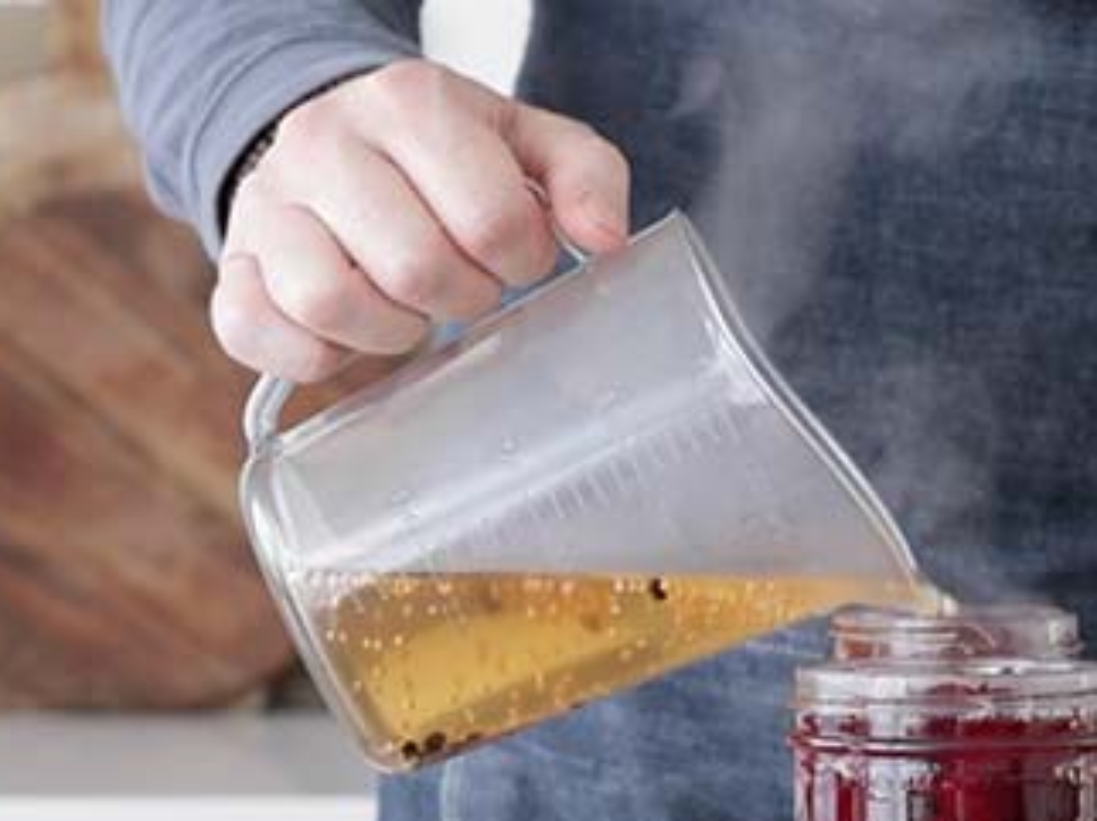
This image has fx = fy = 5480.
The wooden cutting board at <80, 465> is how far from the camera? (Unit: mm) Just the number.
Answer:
2862
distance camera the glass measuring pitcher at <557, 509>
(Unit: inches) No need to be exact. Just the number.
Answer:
60
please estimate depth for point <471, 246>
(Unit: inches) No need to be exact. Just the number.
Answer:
58
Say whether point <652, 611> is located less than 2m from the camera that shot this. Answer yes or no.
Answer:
yes
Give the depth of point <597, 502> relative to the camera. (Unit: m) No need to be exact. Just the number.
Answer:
1.52
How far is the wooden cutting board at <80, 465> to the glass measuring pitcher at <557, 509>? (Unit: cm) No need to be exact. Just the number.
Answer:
138
